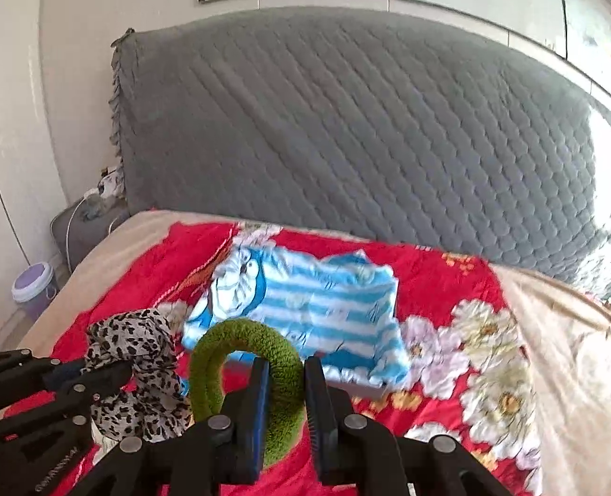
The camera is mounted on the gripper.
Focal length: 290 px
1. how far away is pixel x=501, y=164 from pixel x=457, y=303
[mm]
388 mm
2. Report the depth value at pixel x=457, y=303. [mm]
479 mm
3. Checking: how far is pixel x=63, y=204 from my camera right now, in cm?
118.7 cm
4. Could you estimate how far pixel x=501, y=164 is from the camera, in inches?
22.7 in
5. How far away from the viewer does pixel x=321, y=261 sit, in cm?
55.1 cm
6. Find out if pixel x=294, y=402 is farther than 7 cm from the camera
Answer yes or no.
yes
